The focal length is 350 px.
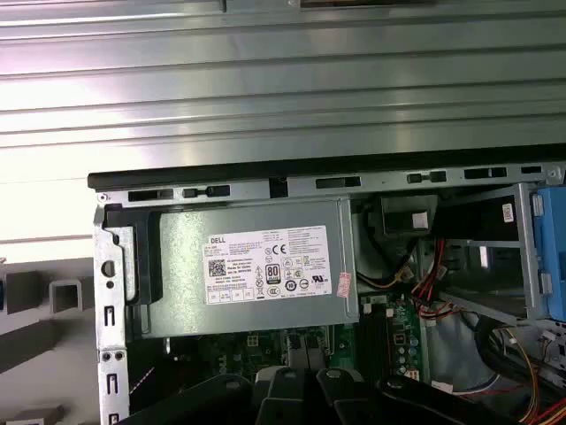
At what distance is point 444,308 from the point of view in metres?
0.34

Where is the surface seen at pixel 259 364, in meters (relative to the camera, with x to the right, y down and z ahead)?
(-0.023, 0.145, 0.343)

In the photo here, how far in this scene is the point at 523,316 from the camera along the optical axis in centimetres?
22.3

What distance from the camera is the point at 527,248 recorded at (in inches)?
8.32

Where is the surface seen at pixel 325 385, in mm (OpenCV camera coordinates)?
(12, 49, 102)

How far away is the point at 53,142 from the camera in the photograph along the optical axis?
0.38 m

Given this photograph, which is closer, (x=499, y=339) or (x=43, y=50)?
(x=499, y=339)

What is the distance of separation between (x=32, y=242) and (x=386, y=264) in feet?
1.24

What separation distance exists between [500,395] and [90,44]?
582 millimetres

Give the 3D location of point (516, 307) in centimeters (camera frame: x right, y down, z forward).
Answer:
(16.6, 6.4, 24.6)

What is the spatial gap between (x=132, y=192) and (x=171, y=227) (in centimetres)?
3.0

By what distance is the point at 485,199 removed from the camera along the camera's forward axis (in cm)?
25.9

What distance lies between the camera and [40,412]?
345 mm

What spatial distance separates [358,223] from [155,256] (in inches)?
8.82

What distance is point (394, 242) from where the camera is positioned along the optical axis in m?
0.37

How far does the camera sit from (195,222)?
0.21 m

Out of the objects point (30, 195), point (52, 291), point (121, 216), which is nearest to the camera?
point (121, 216)

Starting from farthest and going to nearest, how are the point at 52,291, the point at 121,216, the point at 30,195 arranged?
the point at 30,195 → the point at 52,291 → the point at 121,216

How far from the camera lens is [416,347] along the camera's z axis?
0.35 metres

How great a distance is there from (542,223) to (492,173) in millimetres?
44

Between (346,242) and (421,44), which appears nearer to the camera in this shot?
(346,242)

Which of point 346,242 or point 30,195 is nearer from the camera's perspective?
point 346,242

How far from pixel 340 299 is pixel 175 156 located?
25.1cm
